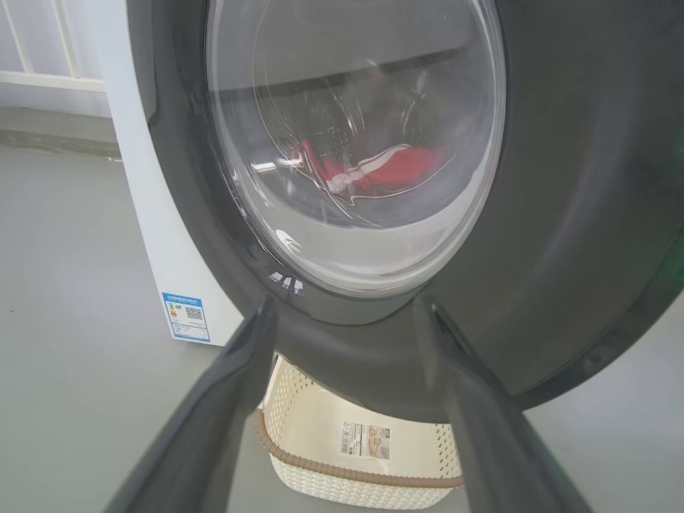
* **farther target (the white railing at column 10, row 75, the spot at pixel column 103, row 323):** the white railing at column 10, row 75
* **the white railing at column 10, row 75 to the spot at pixel column 62, row 306 straight line:** 90.8 cm
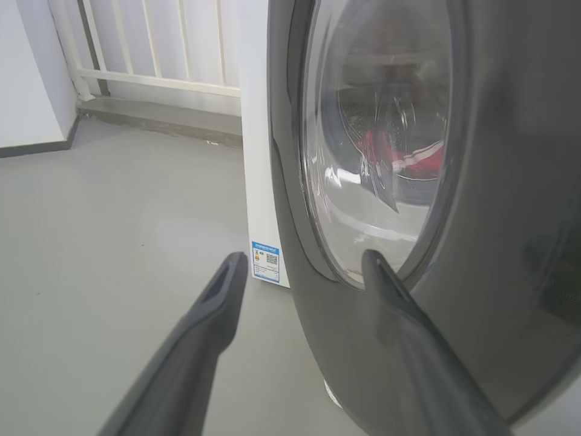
* **farther target (the spot at pixel column 0, row 169, the spot at pixel column 69, row 55):** the spot at pixel column 69, row 55
* **the spot at pixel column 100, row 297 to the spot at pixel column 31, row 156 straight line:** 83.8 cm
